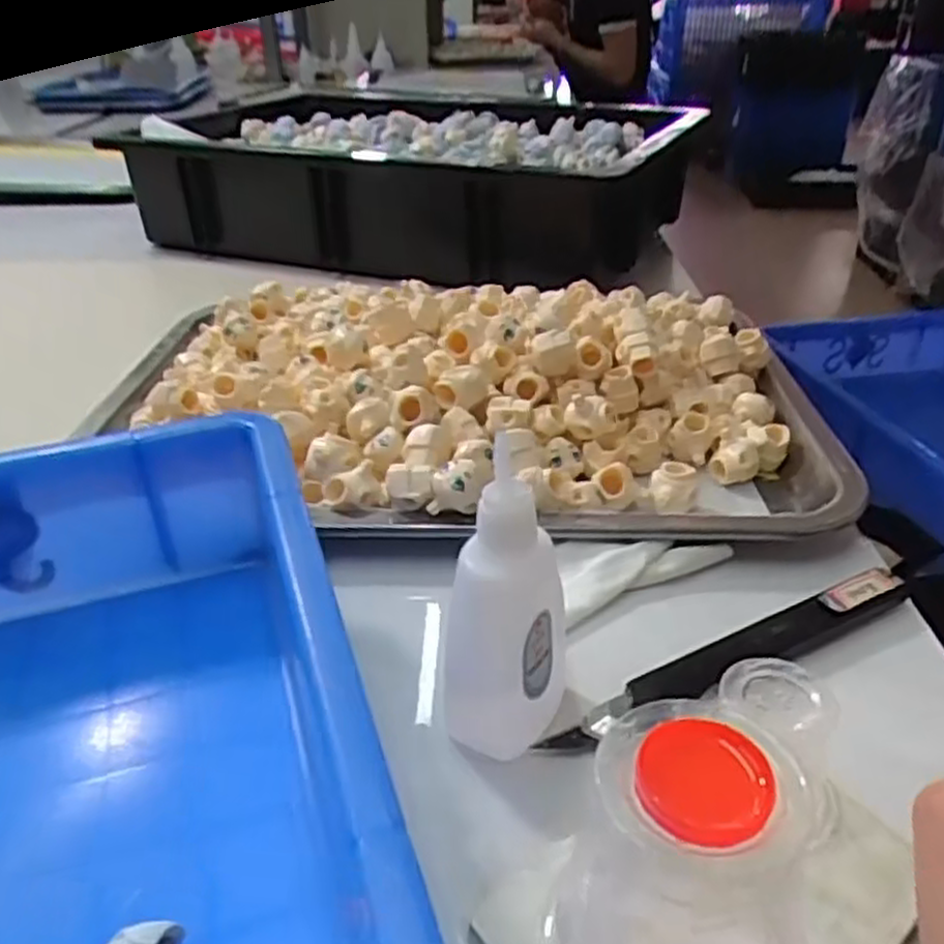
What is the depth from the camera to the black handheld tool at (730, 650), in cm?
26.6
